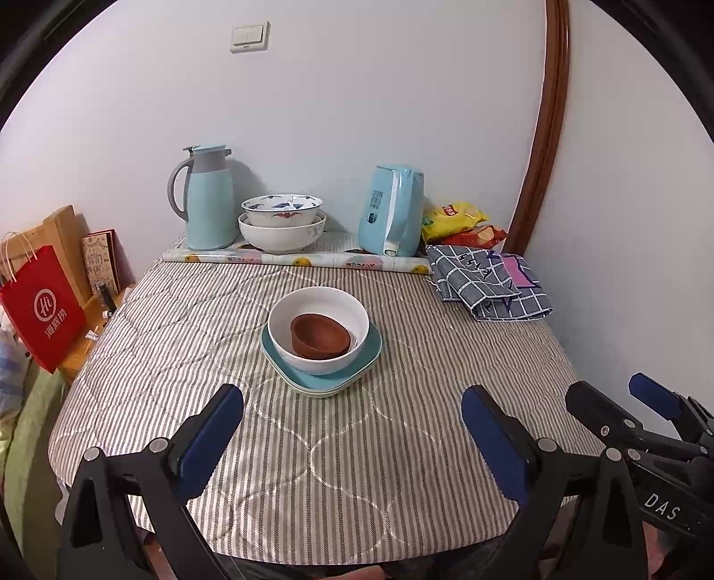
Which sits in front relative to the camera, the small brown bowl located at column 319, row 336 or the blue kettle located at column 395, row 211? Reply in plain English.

The small brown bowl is in front.

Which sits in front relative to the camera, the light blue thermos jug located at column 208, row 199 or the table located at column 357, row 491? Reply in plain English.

The table is in front.

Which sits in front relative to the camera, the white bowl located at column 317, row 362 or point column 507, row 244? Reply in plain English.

The white bowl located at column 317, row 362 is in front.

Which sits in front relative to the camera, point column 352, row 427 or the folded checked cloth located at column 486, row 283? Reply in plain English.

Point column 352, row 427 is in front.

